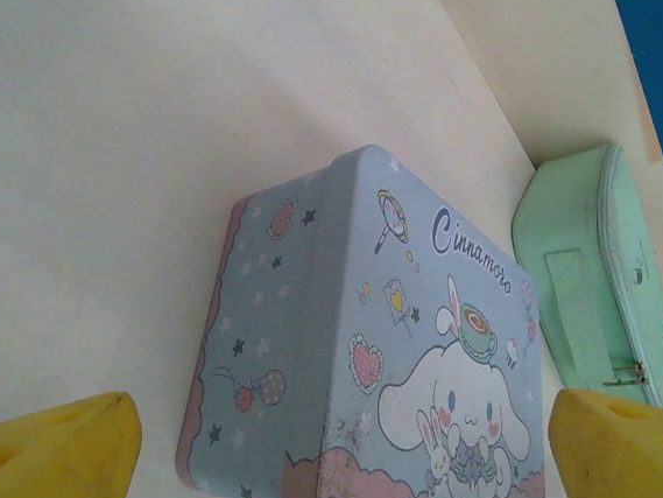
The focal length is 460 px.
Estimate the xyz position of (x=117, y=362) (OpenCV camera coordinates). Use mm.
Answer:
(-74, 39, 159)

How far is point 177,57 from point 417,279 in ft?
0.458

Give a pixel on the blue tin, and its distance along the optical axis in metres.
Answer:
(359, 338), 0.143 metres

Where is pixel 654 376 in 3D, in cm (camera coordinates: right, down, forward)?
(32.5, 12.8, 45.4)

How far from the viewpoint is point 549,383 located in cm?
48.0

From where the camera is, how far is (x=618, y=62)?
0.467 m

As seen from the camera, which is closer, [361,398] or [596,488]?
[596,488]

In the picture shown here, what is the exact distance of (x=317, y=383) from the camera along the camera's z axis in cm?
13.4

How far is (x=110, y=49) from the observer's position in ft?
0.576

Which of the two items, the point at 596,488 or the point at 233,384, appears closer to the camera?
the point at 596,488

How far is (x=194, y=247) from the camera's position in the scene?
18.9 centimetres

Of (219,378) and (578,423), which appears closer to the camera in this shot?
(578,423)

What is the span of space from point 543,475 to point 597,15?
0.425 metres

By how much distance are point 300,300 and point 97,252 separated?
0.242ft

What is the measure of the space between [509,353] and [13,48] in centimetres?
24.1

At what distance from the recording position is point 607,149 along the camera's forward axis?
0.514 m

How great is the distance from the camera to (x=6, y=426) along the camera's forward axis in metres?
0.077

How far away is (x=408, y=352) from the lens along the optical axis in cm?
16.2
